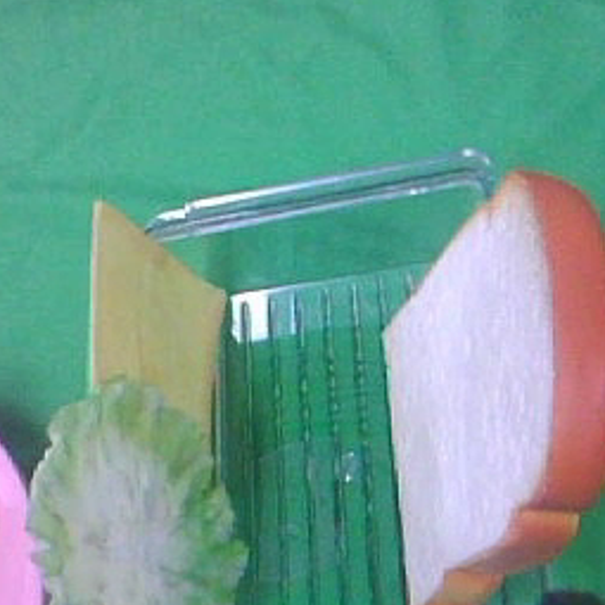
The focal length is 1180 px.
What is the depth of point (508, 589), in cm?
39.4
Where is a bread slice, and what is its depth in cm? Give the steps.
Position in the image: (504, 349)
Edges: (491, 200), (521, 569)
Size in the image = sqrt((521 - 491)^2 + (569 - 200)^2) = 370 px
Real size: about 10.7 cm
Distance from the camera = focal length * real size / size in the image = 1180 * 10.7 / 370 = 34.1 cm
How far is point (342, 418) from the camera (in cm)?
43.9
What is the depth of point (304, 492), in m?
0.431
